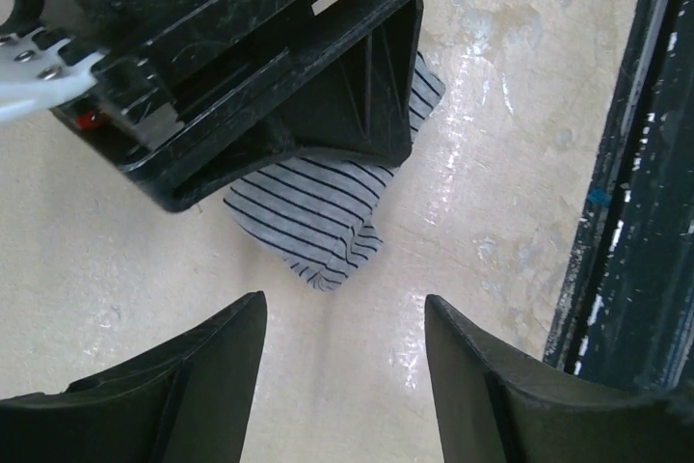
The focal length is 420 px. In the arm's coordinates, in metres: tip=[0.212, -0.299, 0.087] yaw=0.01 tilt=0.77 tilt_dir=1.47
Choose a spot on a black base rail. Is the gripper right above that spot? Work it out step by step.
Black base rail: pixel (684, 193)
Where the gripper would land: (339, 283)
Error right in the picture ≈ 0.206 m
Error up in the picture ≈ 0.042 m
Picture right, in the arm's axes = (cos(yaw), sin(yaw)) = (cos(0.01), sin(0.01)) = (1.000, 0.010)
Picture up, in the arm's axes = (-sin(yaw), cos(yaw)) = (-0.010, 1.000)
Move = error right · picture right + error up · picture up = 0.206 · (1.000, 0.010) + 0.042 · (-0.010, 1.000) = (0.206, 0.044) m
New position = tip + move = (0.212, -0.299) + (0.206, 0.044) = (0.418, -0.255) m
Distance to move = √(0.206² + 0.044²) = 0.211 m
Lined up (within 0.02 m)? 0.211 ≥ 0.02, so no
